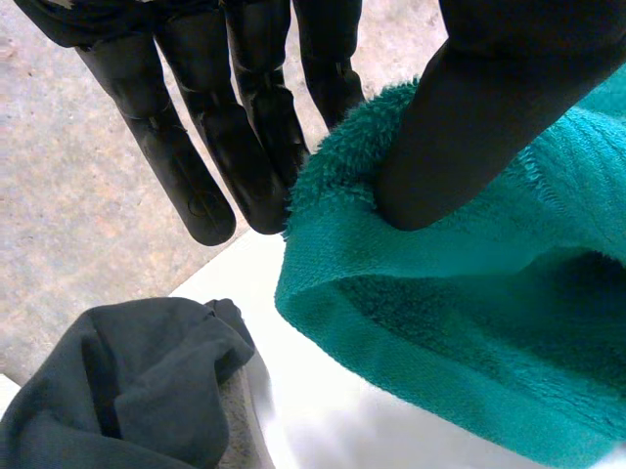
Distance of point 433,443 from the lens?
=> 8.3 inches.
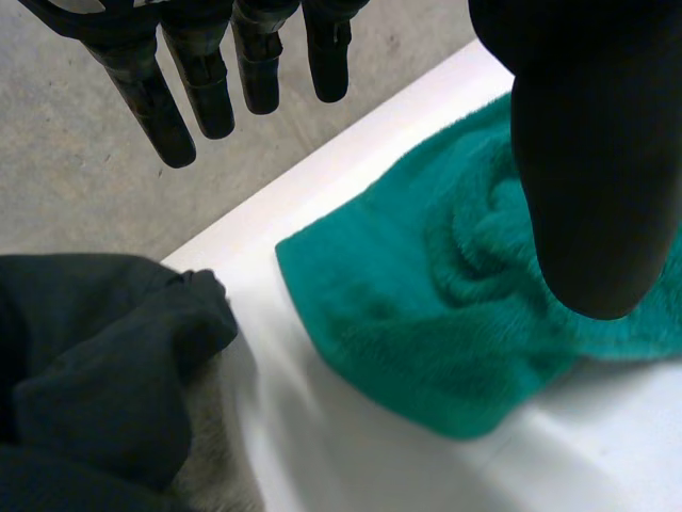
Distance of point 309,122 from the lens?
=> 25.7 inches.
